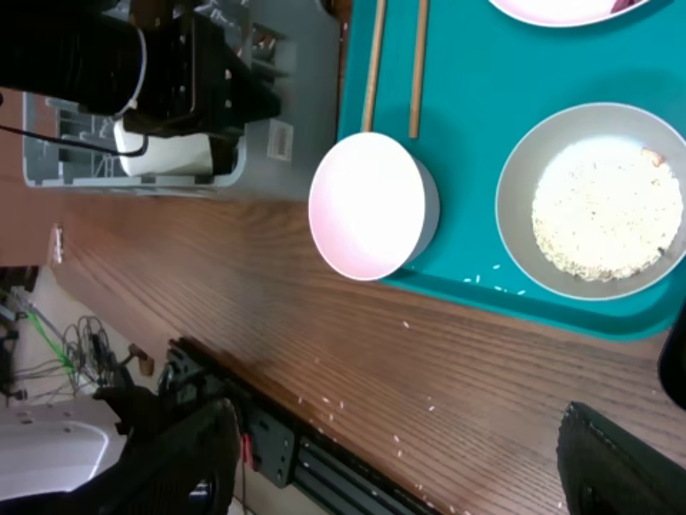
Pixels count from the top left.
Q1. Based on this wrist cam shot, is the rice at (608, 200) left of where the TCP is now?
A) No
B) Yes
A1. A)

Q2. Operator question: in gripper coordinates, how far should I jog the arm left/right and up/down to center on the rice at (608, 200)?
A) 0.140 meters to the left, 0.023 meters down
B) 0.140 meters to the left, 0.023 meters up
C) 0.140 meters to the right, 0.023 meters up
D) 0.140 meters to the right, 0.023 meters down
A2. D)

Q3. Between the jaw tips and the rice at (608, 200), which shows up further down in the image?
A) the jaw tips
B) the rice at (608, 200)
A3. A)

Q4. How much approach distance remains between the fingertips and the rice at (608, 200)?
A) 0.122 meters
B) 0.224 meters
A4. B)

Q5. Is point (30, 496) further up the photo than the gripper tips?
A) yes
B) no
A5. B)

